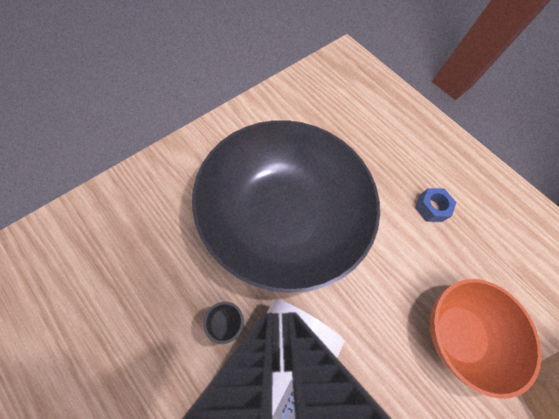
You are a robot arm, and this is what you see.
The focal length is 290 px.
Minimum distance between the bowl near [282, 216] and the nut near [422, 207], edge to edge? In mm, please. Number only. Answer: 65
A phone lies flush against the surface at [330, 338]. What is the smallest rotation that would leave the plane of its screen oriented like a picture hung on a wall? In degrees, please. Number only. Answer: 59
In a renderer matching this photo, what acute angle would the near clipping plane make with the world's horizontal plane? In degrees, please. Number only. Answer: 23
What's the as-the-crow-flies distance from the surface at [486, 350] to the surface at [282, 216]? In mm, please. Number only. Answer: 221
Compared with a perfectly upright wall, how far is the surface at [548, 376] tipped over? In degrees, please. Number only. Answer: 0
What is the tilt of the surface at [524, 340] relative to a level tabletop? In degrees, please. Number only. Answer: 70
